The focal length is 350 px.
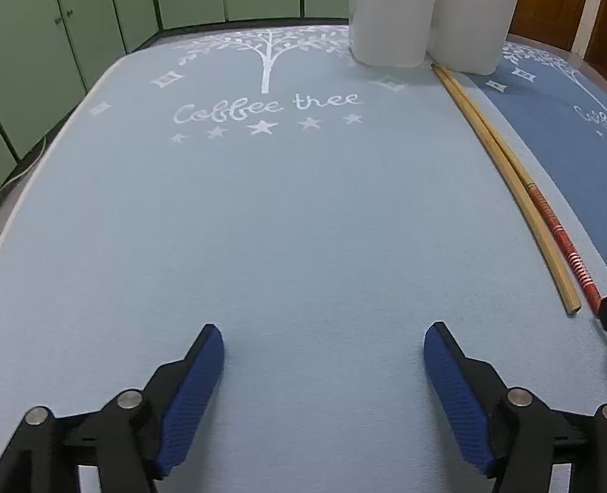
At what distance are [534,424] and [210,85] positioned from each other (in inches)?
11.18

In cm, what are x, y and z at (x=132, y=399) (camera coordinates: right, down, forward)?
(-4.3, 3.8, 7.3)

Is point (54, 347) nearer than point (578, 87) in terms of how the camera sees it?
Yes

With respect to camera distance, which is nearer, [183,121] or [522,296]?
[522,296]

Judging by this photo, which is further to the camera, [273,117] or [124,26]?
[124,26]

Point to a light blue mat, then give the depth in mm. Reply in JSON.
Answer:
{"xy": [209, 247], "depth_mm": 153}

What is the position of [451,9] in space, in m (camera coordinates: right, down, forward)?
(0.120, -0.195, 0.221)

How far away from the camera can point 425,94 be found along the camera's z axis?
0.768 feet

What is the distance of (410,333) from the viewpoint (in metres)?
0.125

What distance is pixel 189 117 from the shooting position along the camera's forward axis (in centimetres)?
22.1

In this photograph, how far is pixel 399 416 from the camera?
106mm

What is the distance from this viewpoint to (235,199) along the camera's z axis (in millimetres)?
171

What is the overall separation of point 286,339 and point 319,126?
136 mm

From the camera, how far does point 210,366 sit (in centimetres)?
10.8

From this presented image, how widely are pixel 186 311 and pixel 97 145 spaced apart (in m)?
0.159

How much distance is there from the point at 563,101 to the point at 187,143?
0.330 m

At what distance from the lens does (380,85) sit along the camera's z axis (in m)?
0.242

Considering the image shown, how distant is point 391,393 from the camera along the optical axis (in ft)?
0.365
